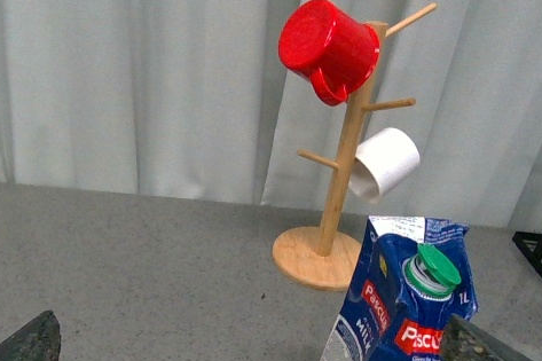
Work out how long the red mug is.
9.2 centimeters
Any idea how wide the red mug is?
6.5 centimeters
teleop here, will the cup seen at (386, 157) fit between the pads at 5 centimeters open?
Nope
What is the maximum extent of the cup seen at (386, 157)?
8.9 centimeters
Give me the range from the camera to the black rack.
66.6 centimeters
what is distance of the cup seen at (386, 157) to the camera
52.0 centimeters
